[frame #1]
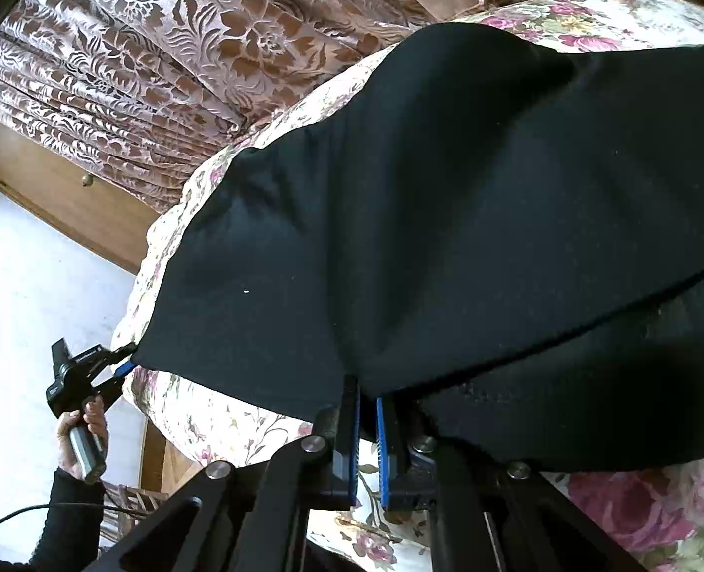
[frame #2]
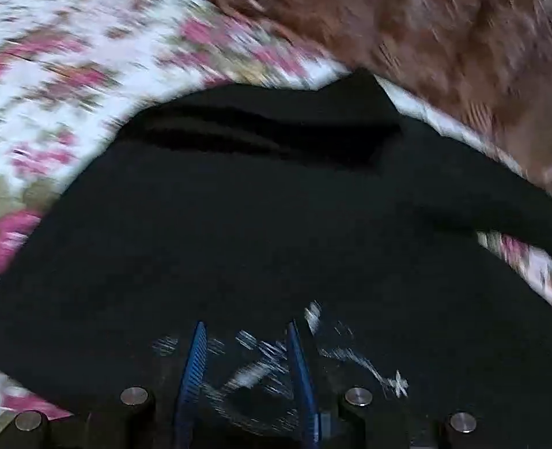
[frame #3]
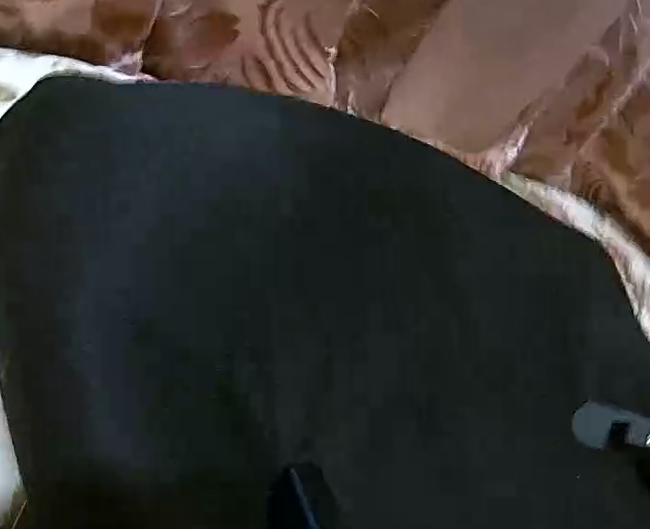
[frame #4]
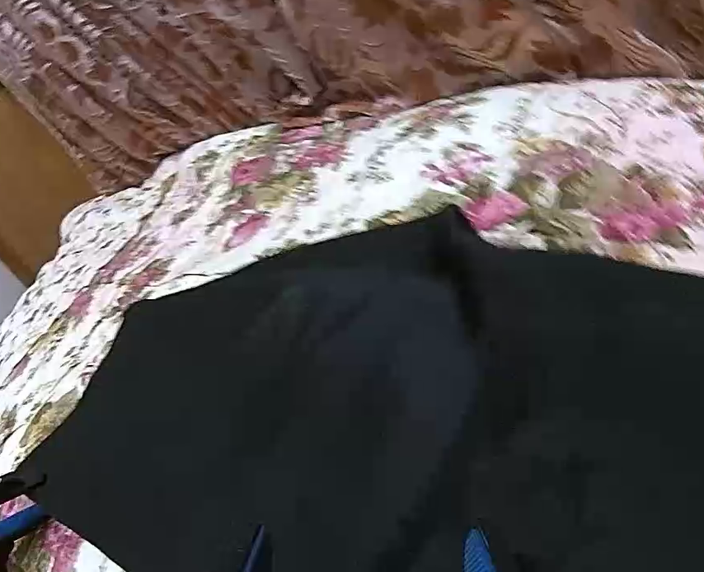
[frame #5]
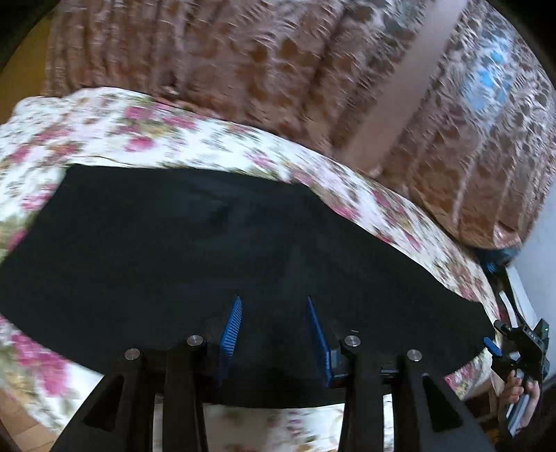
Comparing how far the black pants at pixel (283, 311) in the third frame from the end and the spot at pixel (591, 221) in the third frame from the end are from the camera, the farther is the spot at pixel (591, 221) in the third frame from the end.
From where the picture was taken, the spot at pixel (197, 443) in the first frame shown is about 0.211 metres away.
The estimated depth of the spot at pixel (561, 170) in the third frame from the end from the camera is 0.541 metres.
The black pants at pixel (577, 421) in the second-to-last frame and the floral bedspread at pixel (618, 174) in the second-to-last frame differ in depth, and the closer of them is the black pants.
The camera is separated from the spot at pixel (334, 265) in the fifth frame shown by 0.232 metres.
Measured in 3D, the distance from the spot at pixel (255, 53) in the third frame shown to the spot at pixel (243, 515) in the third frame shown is 0.285 metres.
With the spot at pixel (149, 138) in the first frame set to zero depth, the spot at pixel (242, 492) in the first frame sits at -0.528 metres.
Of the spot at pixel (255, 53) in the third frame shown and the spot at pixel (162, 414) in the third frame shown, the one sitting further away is the spot at pixel (255, 53) in the third frame shown.
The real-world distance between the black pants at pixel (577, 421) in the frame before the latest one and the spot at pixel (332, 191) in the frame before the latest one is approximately 0.323 metres.
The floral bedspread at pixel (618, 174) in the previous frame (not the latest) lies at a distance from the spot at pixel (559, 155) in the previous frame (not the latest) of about 0.053 metres.
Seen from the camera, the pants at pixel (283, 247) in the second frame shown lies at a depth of 0.213 metres.
